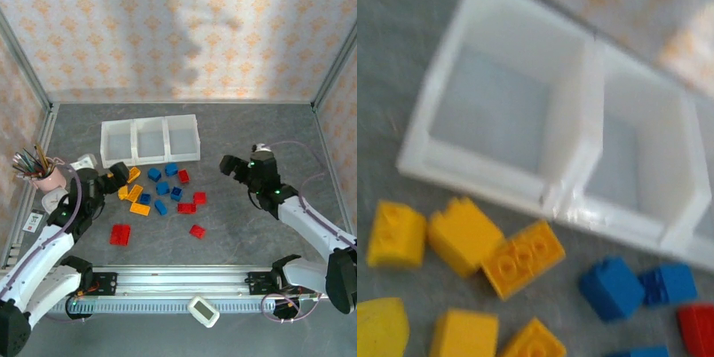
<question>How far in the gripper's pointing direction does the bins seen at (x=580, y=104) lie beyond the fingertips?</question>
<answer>8.5 inches.</answer>
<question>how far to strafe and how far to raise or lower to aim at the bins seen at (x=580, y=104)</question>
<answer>Right: 0.1 inches, up: 0.3 inches.</answer>
